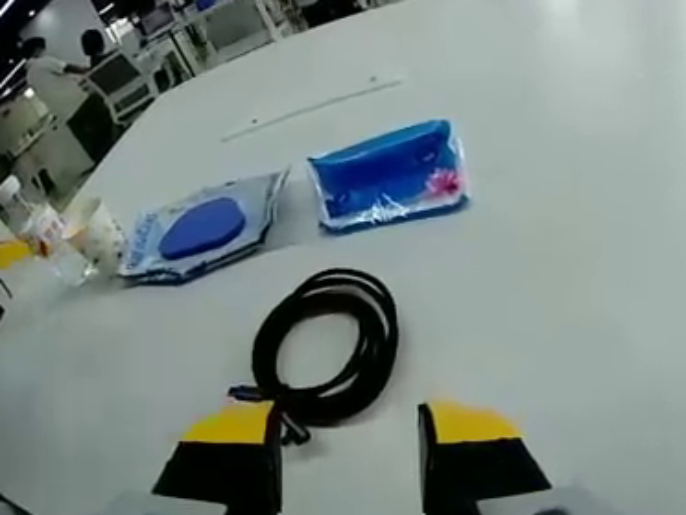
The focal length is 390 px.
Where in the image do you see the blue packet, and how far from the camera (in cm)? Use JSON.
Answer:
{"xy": [390, 179], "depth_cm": 34.1}

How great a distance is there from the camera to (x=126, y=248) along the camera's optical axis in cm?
41.6

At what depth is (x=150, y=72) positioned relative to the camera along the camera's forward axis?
245.5cm

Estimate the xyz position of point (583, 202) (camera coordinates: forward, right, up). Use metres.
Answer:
(0.261, 0.187, 0.041)

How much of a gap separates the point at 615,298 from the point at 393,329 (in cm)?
14.5

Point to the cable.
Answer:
(325, 342)

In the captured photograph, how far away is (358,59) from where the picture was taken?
0.637 m

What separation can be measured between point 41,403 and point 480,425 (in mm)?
452

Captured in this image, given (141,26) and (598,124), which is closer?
(598,124)

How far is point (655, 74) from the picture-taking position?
13.17 inches

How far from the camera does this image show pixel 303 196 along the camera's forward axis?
0.394 meters

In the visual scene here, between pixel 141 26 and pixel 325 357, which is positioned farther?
pixel 141 26

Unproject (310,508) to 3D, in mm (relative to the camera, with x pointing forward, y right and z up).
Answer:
(186, -18, -141)

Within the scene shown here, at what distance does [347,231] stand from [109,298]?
11.59 inches

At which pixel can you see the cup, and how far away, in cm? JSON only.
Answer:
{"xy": [96, 240], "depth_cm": 39.5}

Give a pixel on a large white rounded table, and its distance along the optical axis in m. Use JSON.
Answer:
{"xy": [635, 172], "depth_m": 0.257}

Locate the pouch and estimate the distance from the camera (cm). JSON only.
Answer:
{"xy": [201, 233], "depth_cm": 39.3}

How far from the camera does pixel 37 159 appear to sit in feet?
12.287

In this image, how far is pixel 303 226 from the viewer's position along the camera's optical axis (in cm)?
36.0

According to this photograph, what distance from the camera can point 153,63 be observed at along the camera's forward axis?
2.539 m

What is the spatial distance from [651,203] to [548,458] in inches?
8.24

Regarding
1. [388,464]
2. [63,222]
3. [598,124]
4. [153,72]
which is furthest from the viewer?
[153,72]
